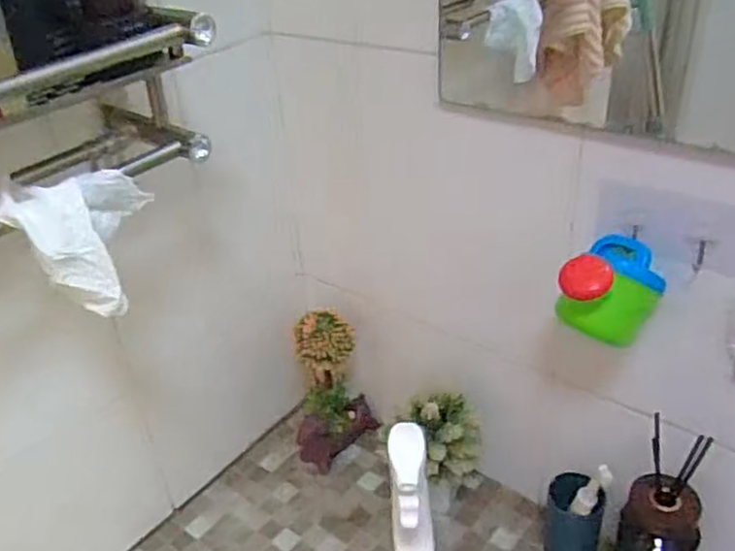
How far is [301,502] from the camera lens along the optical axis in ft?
2.83

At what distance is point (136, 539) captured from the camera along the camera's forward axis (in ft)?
2.75

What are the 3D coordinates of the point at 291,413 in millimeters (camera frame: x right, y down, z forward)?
(-110, 201, 991)

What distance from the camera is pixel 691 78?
198.3 centimetres

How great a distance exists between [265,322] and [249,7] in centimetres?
40.9

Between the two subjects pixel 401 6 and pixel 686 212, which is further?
pixel 401 6

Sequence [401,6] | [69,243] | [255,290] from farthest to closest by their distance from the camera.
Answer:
[255,290]
[401,6]
[69,243]

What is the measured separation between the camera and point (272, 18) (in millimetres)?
683

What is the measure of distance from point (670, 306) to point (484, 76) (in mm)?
459

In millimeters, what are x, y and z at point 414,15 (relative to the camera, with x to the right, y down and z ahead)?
(43, -241, 635)

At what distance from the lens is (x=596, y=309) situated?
0.58 m

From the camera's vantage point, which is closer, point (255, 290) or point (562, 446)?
point (562, 446)

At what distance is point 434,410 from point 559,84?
0.69 metres

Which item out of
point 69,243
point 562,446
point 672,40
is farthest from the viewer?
point 672,40

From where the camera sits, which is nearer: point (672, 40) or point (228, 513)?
point (228, 513)

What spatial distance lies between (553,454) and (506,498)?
3.84 inches

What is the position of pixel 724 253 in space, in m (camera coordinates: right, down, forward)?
(0.287, -0.018, 0.566)

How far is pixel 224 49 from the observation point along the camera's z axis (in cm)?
69.2

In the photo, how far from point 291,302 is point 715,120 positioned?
1558 mm

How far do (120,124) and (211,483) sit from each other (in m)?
0.50

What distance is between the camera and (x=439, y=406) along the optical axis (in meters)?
0.79

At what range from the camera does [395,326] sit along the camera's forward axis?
2.874 ft

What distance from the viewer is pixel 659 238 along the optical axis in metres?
0.59
